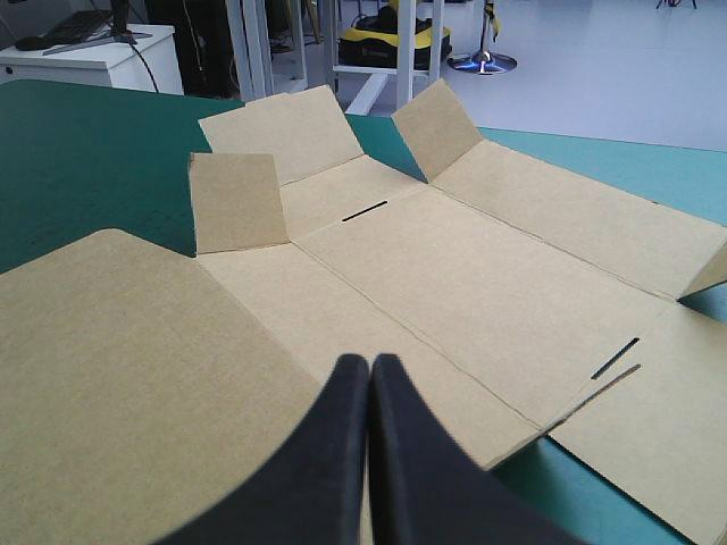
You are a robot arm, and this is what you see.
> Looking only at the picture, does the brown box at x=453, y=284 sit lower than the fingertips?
No.
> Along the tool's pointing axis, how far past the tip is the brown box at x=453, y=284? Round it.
About 33 cm.
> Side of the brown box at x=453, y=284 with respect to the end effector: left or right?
Right.
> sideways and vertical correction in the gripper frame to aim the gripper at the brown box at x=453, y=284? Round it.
Right 8 cm, down 13 cm.
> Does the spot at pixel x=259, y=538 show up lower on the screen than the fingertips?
Yes.
